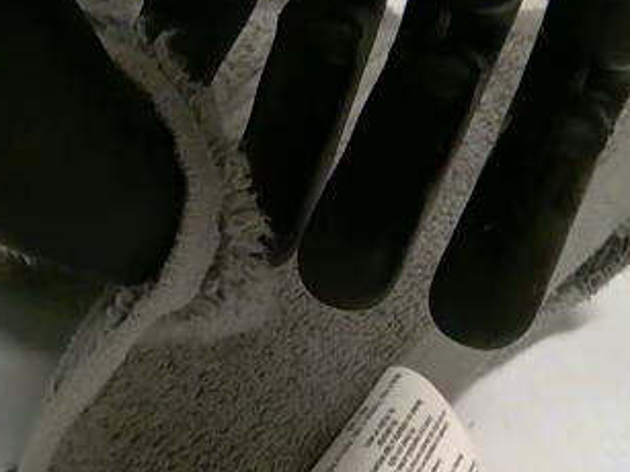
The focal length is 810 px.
Is distance camera to pixel 366,423 smaller than 9.7cm? nope
What's the distance from my viewpoint to pixel 567,440, in centimetres? Just the number. 24.5
Is pixel 388,366 at a shallower depth than pixel 577,440? yep
is the camera less than 30cm away from pixel 399,392 yep
what is distance between pixel 366,423 and pixel 567,440
Report lengths in centimetres. Just the number. 8.5
